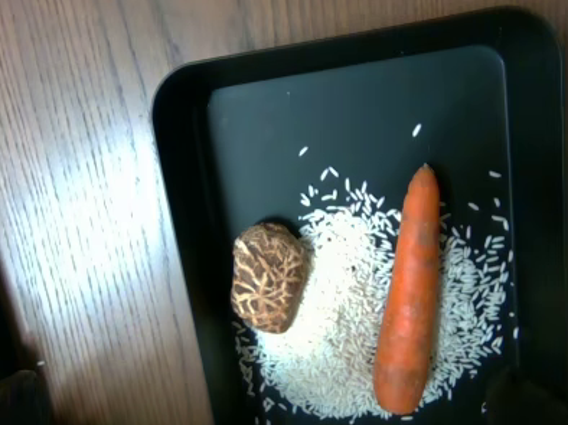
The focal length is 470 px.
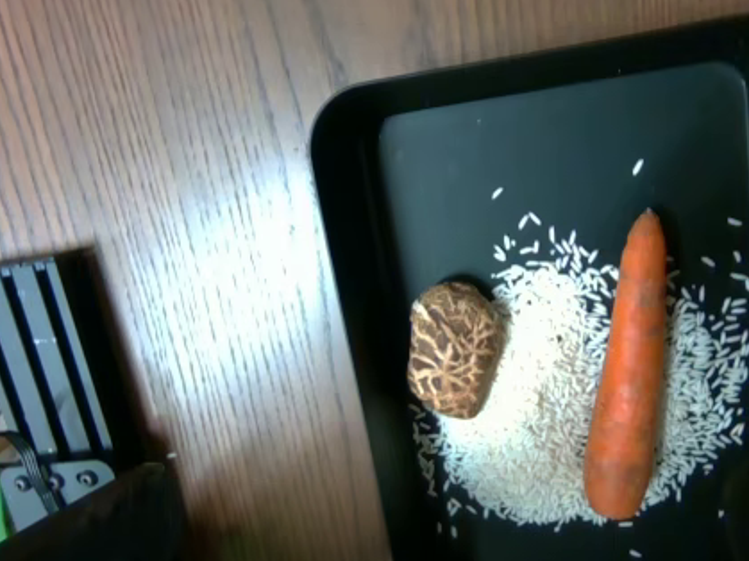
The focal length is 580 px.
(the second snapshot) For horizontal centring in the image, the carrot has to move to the left.
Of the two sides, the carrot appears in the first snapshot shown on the right.
